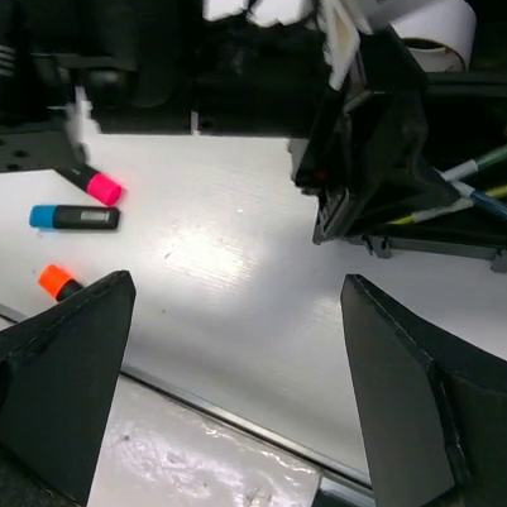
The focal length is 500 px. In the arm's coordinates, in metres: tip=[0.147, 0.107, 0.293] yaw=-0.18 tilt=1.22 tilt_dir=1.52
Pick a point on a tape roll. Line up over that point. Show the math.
Tape roll: pixel (438, 32)
Going straight down, the gripper lands at: (367, 351)
Gap right in the picture: about 0.080 m
Gap up in the picture: about 0.227 m
Picture right, in the arm's axes = (cos(yaw), sin(yaw)) = (cos(-0.18), sin(-0.18)) = (0.984, -0.179)
Picture up, in the arm's axes = (-sin(yaw), cos(yaw)) = (0.179, 0.984)
Move = gap right * picture right + gap up * picture up = 0.080 * (0.984, -0.179) + 0.227 * (0.179, 0.984) = (0.119, 0.209) m
New position = tip + move = (0.147, 0.107) + (0.119, 0.209) = (0.266, 0.316) m
Distance to move = sqrt(0.119^2 + 0.209^2) = 0.241 m
Lined up before the move (within 0.02 m)? 0.241 >= 0.02, so no
